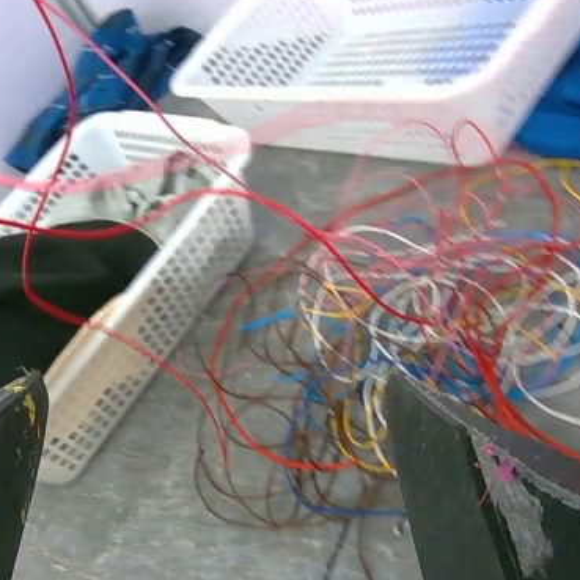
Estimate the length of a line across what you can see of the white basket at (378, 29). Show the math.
Physical size ~ 34.1 cm
Edge pixels: (200, 45), (574, 45)
Apparent size = 574 - 200 = 374 px
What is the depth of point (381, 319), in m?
0.452
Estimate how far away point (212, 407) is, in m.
0.478
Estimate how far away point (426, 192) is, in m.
0.506
